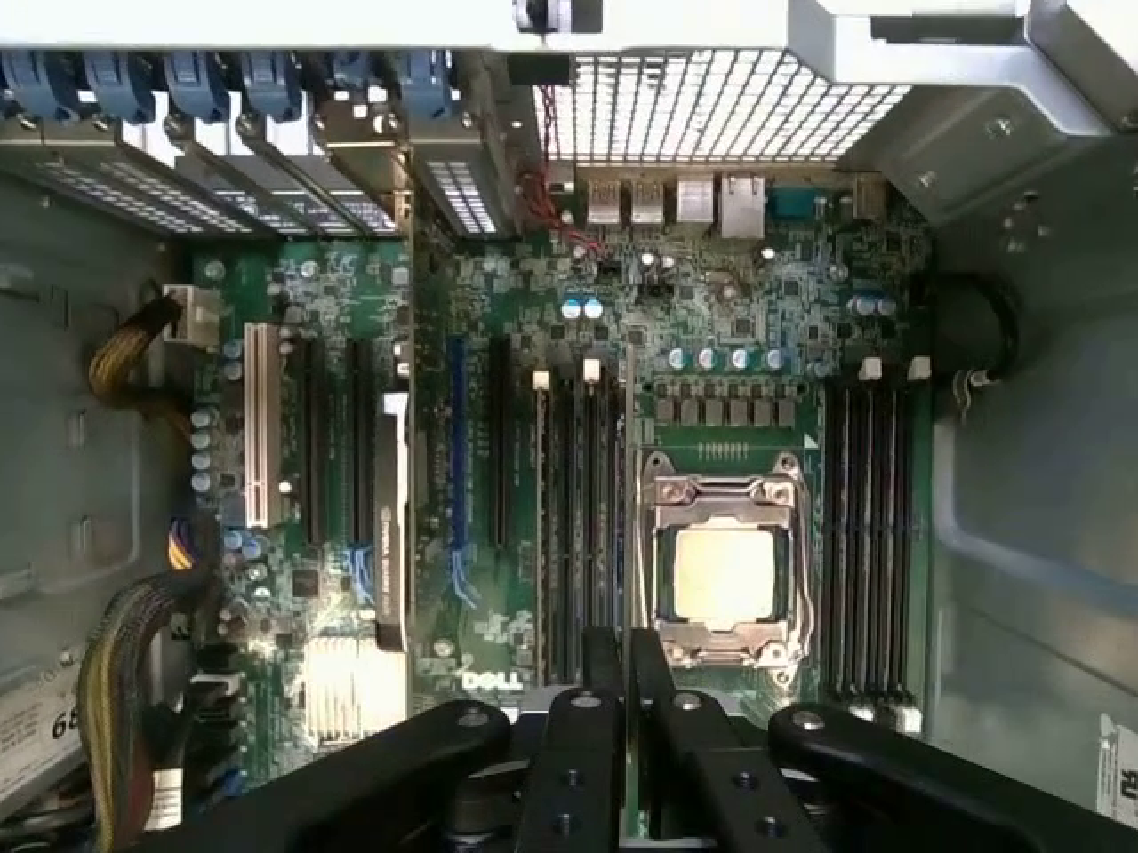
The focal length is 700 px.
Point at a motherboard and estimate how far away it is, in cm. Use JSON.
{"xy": [475, 452], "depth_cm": 30.5}
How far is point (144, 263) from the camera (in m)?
0.28
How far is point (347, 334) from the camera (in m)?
0.30
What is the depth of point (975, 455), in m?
0.28
